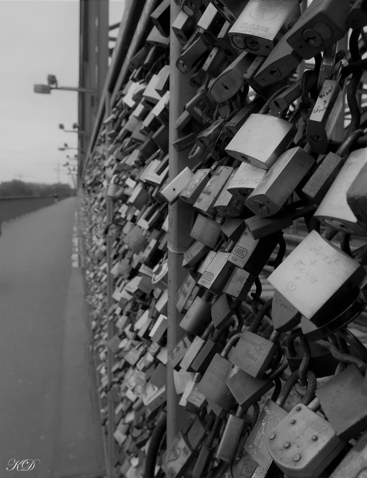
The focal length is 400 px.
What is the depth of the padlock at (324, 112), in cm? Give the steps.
Edge pixels: (345, 60), (311, 151)
True span ≈ 9.3 cm
Span in the image = sqrt((345 - 311)^2 + (151 - 60)^2) = 97 px
Distance = focal length * true span / span in the image = 400 * 9.3 / 97 = 38.4 cm
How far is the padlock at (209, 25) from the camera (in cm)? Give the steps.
Edge pixels: (215, 7), (205, 44)
True span ≈ 5.8 cm
Span in the image = sqrt((215 - 205)^2 + (44 - 7)^2) = 38 px
Distance = focal length * true span / span in the image = 400 * 5.8 / 38 = 61.1 cm
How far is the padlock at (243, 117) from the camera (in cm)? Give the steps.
Edge pixels: (225, 135), (258, 103)
True span ≈ 6.4 cm
Span in the image = sqrt((258 - 225)^2 + (135 - 103)^2) = 46 px
Distance = focal length * true span / span in the image = 400 * 6.4 / 46 = 55.7 cm
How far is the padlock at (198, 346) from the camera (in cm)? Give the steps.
Edge pixels: (211, 321), (186, 371)
True span ≈ 9.9 cm
Span in the image = sqrt((211 - 186)^2 + (371 - 321)^2) = 56 px
Distance = focal length * true span / span in the image = 400 * 9.9 / 56 = 70.7 cm
